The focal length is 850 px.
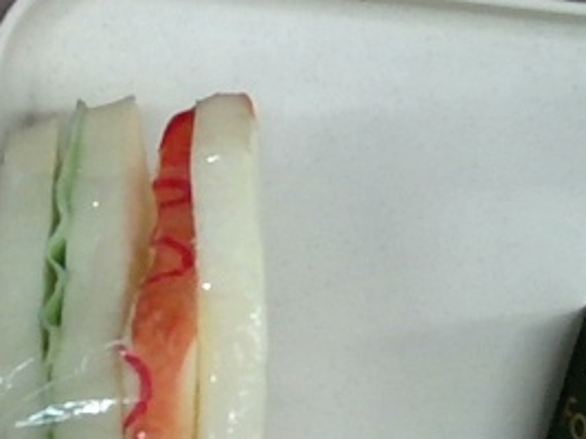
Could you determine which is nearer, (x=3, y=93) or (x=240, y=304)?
(x=240, y=304)

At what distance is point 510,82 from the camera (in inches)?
9.99

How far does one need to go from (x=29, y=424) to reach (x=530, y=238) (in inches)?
7.20

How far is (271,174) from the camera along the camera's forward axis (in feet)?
0.788

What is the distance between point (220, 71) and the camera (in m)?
0.231

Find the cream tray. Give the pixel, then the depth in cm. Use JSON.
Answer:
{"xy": [464, 130], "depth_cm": 25.3}

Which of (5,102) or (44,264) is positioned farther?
(5,102)

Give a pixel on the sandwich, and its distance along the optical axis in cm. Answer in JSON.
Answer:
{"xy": [128, 374], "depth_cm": 12.1}

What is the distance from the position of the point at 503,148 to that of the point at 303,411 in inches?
3.89

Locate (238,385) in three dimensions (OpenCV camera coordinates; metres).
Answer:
(-0.008, 0.024, 0.124)

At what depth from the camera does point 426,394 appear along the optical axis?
266mm

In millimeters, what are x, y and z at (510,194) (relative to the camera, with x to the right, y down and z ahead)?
(65, -8, 260)

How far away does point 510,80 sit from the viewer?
25.4 centimetres

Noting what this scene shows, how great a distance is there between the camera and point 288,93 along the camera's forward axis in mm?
237

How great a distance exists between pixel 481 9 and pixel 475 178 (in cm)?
4.9

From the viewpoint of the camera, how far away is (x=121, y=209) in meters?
0.135

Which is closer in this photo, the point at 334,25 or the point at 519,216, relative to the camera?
the point at 334,25

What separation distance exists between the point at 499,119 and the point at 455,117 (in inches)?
0.56

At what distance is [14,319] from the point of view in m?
0.129
